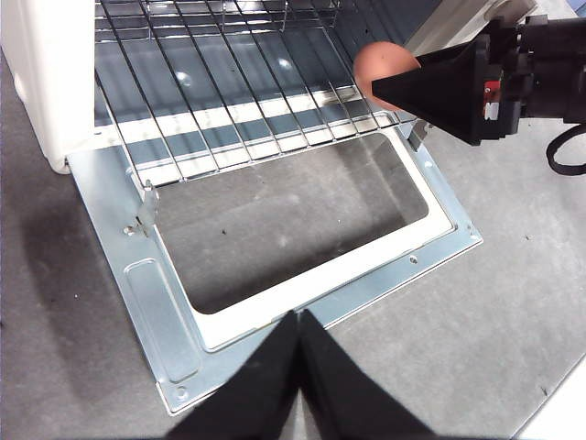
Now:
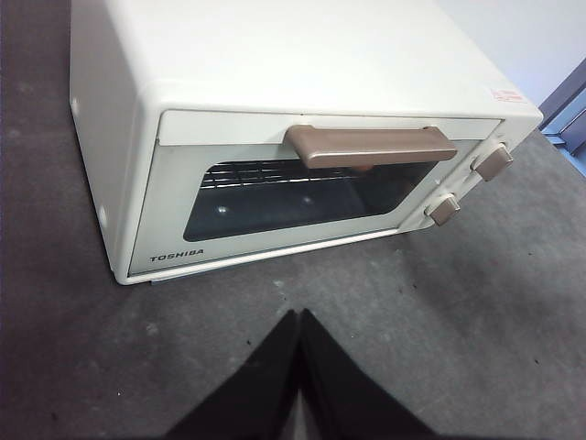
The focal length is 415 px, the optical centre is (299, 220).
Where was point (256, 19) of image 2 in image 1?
out of view
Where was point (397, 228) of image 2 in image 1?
hidden
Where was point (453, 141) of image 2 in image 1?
out of view
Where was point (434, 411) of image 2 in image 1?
[421, 291]
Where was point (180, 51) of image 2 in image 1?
out of view
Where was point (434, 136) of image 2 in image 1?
out of view
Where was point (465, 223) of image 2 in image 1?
hidden
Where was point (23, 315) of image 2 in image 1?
out of view
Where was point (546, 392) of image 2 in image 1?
[533, 268]
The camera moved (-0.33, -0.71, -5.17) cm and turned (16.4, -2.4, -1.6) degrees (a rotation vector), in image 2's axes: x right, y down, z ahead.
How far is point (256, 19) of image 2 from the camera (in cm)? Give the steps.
Same point in image 1: out of view, so can't triangulate
Depth by eye ≈ 27.5 cm
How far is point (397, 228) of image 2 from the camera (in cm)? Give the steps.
Same point in image 1: hidden, so can't triangulate
Depth by eye ≈ 47.9 cm
